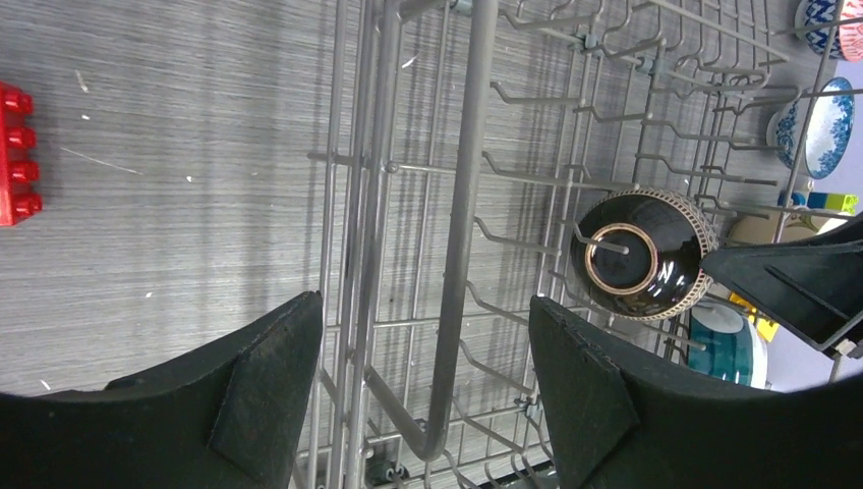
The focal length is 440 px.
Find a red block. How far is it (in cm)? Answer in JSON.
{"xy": [19, 170], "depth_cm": 19.9}
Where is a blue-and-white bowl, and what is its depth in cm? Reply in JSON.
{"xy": [831, 122], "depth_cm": 55.9}
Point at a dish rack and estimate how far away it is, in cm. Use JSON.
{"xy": [639, 99], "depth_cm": 43.0}
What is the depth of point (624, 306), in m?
0.332
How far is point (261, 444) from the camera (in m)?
0.094
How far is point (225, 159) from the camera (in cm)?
26.3
